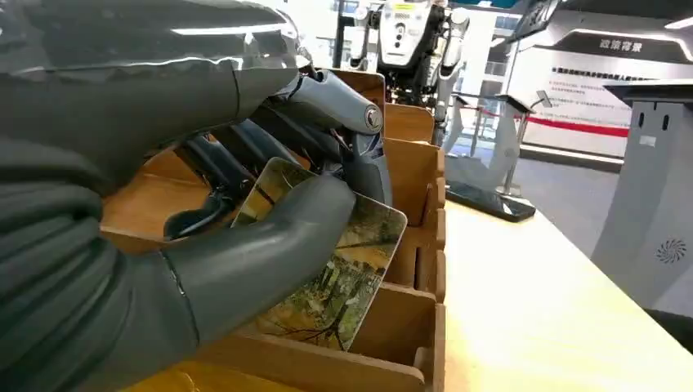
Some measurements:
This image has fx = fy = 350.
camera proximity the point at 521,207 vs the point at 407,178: the point at 407,178
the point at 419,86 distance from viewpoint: 2027 millimeters
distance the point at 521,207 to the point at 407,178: 337 millimeters
